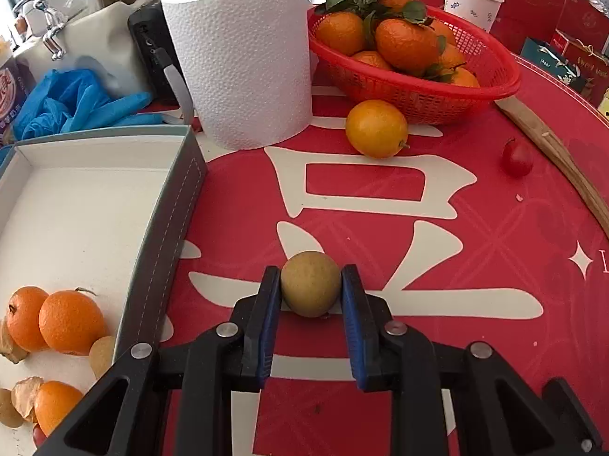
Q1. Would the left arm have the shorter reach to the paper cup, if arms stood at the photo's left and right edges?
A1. no

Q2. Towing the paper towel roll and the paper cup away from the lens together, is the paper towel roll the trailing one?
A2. yes

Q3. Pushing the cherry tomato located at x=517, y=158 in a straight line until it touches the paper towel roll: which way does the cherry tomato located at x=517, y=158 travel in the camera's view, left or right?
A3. left

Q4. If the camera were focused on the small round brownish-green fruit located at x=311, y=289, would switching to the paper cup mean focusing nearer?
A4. no

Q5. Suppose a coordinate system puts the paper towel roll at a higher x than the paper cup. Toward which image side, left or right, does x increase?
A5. left

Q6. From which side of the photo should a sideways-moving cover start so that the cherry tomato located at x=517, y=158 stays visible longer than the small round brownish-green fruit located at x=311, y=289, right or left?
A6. left

